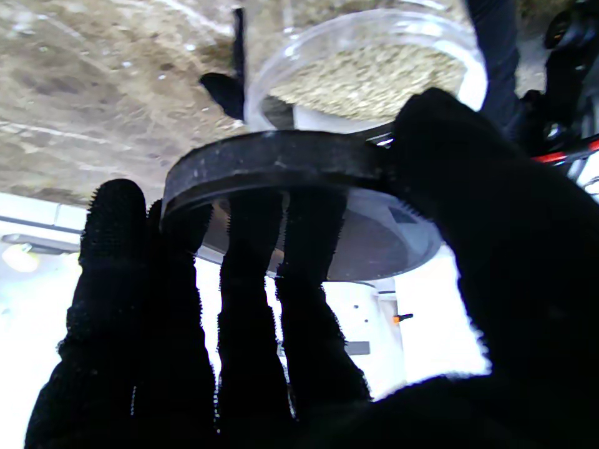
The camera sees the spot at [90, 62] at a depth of 0.203 m.
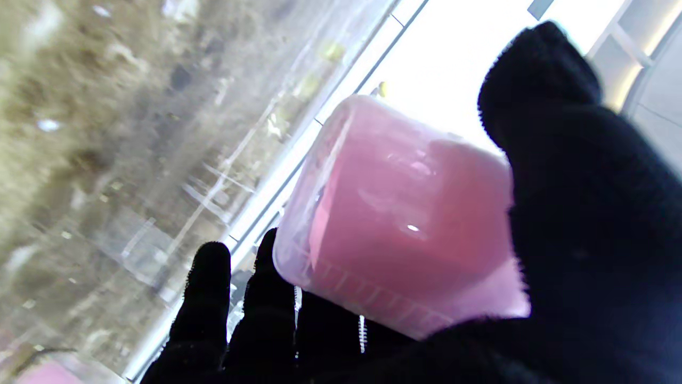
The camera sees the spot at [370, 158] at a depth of 0.077 m.
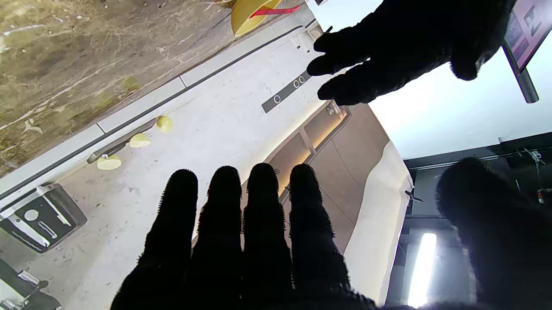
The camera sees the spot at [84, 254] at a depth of 0.495 m.
